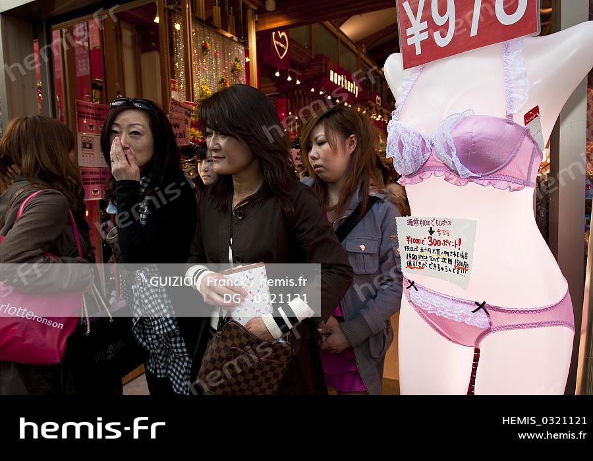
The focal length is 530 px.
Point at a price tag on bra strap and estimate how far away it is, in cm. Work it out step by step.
Pixel: (535, 126)
Endpoints: (531, 109), (541, 150)
Size in the image = √((541 - 531)² + (150 - 109)²) = 42 px
Actual size ≈ 8.7 cm
Distance = focal length · actual size / size in the image = 530 · 8.7 / 42 = 109.8 cm
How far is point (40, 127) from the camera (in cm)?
153.7
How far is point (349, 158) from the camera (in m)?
1.527
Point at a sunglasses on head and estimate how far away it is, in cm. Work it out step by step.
Pixel: (134, 103)
Endpoints: (109, 103), (156, 105)
Size in the image = √((156 - 109)² + (105 - 103)²) = 47 px
Actual size ≈ 13.3 cm
Distance = focal length · actual size / size in the image = 530 · 13.3 / 47 = 150.0 cm
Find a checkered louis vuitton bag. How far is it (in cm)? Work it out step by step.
Pixel: (242, 363)
Endpoints: (201, 362), (288, 363)
Size in the image = √((288 - 201)² + (363 - 362)²) = 87 px
Actual size ≈ 19.6 cm
Distance = focal length · actual size / size in the image = 530 · 19.6 / 87 = 119.4 cm
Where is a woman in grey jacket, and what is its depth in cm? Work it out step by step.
Pixel: (362, 246)
Endpoints: (342, 106), (368, 392)
Size in the image = √((368 - 342)² + (392 - 106)²) = 287 px
Actual size ≈ 81.6 cm
Distance = focal length · actual size / size in the image = 530 · 81.6 / 287 = 150.7 cm
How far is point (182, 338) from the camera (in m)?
1.430
